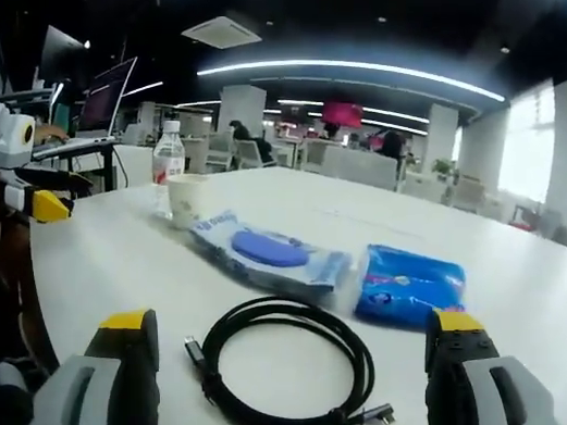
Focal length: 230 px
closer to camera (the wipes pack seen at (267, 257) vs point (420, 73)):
The wipes pack seen at (267, 257).
